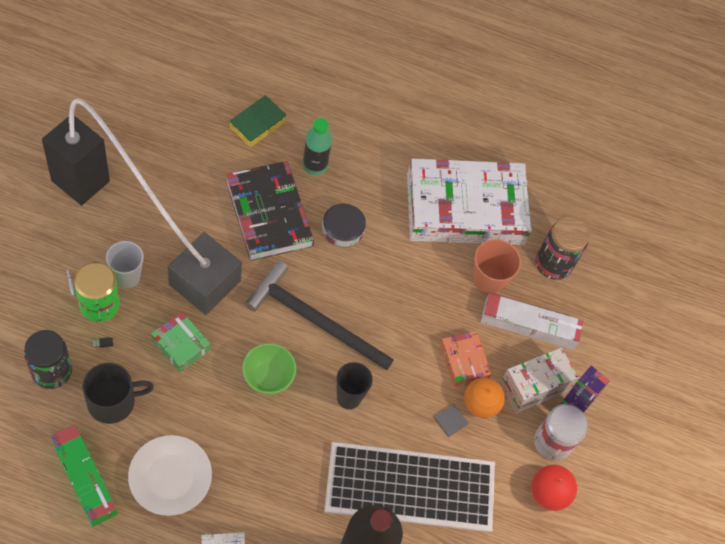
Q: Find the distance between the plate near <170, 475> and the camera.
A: 6.9 ft
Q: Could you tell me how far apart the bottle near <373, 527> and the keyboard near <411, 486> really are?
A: 1.1 ft
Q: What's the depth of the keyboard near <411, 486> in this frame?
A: 7.0 ft
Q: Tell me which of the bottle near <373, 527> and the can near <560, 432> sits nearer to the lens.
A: the bottle
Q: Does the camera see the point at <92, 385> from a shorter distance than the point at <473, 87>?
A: yes
